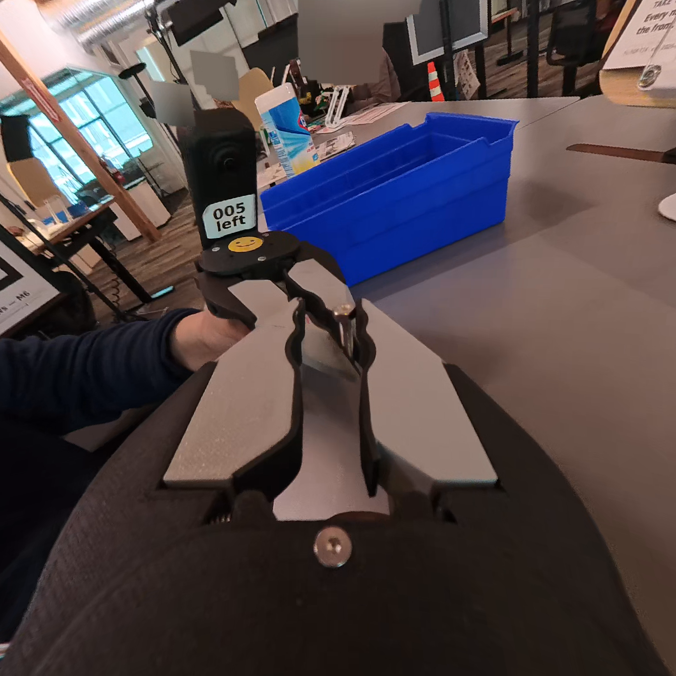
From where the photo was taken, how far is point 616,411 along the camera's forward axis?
0.186 metres

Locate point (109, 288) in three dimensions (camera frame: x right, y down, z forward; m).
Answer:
(-2.581, -0.559, 3.461)

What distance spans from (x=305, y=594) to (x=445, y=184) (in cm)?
35.4

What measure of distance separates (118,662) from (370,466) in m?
0.051

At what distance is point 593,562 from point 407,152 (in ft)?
1.759

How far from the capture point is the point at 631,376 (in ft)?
0.646

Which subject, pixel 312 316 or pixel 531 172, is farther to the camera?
pixel 531 172

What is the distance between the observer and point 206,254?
224mm

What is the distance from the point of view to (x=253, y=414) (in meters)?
0.077

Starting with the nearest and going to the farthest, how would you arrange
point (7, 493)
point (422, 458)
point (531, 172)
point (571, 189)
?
point (422, 458)
point (7, 493)
point (571, 189)
point (531, 172)

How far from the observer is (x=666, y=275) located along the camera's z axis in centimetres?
24.0

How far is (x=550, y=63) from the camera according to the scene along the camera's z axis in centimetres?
223.4

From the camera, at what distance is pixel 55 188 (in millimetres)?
1889

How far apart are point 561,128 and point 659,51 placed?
1.132ft

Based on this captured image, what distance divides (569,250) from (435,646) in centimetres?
34.6

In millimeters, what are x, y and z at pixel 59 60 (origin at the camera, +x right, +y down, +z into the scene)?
(-3718, -3705, 4015)

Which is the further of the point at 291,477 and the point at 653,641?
the point at 653,641

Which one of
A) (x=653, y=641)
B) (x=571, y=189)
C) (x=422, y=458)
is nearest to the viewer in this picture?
(x=422, y=458)

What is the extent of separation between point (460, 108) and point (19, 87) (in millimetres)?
5996

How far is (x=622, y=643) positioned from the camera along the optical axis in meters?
0.045

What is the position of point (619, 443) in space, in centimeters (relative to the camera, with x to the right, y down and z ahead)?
(15.2, 5.7, 17.5)

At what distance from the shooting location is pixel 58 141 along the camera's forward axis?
4420 mm

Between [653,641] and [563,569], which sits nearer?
[563,569]
